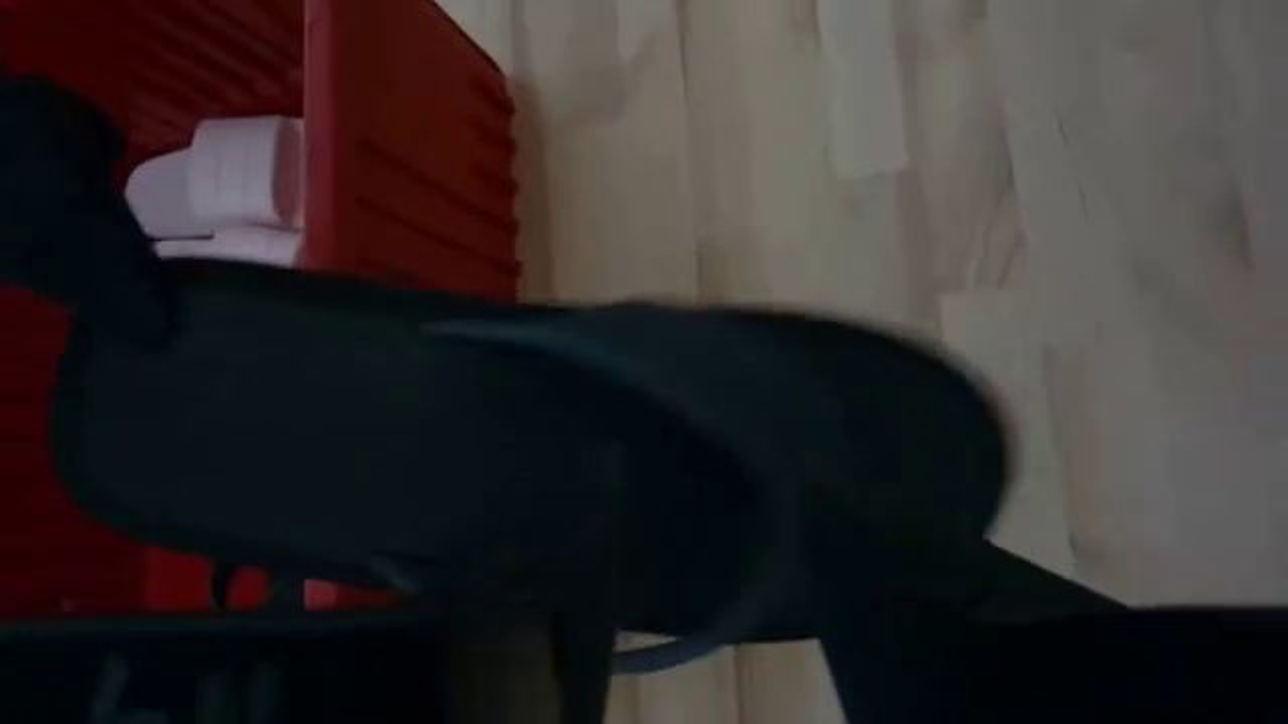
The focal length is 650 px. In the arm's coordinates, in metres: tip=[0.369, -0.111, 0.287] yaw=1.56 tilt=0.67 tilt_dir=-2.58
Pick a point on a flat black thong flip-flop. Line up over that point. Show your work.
Flat black thong flip-flop: at (526, 463)
Spot straight below the gripper: (873, 495)
Error right in the picture ≈ -0.069 m
Error up in the picture ≈ 0.007 m
Picture right, in the arm's axes = (cos(yaw), sin(yaw)) = (cos(1.56), sin(1.56)) = (0.011, 1.000)
Picture up, in the arm's axes = (-sin(yaw), cos(yaw)) = (-1.000, 0.011)
Move = error right * picture right + error up * picture up = -0.069 * (0.011, 1.000) + 0.007 * (-1.000, 0.011) = (-0.008, -0.069) m
New position = tip + move = (0.369, -0.111) + (-0.008, -0.069) = (0.361, -0.180) m
Distance to move = sqrt((-0.008)^2 + (-0.069)^2) = 0.069 m
Lined up to begin with (within 0.02 m)? 0.069 >= 0.02, so no
